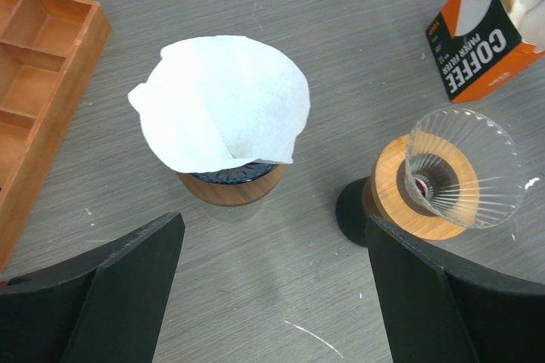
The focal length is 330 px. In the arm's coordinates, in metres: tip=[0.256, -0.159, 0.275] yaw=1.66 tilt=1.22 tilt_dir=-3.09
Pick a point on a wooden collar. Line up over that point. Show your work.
Wooden collar: pixel (456, 178)
Going straight down, the gripper lands at: (250, 271)
Error right in the image ≈ 0.180 m
Error up in the image ≈ 0.071 m
Image right, in the arm's axes = (cos(yaw), sin(yaw)) = (cos(1.66), sin(1.66)) = (-0.089, 0.996)
Image up, in the arm's axes = (-sin(yaw), cos(yaw)) = (-0.996, -0.089)
Move = error right × image right + error up × image up = 0.180 × (-0.089, 0.996) + 0.071 × (-0.996, -0.089) = (-0.087, 0.173) m
Target = tip + move = (0.256, -0.159) + (-0.087, 0.173) = (0.169, 0.014) m
Distance to move = √((-0.087)² + 0.173²) = 0.194 m
Already lined up (within 0.02 m)? 0.194 ≥ 0.02, so no
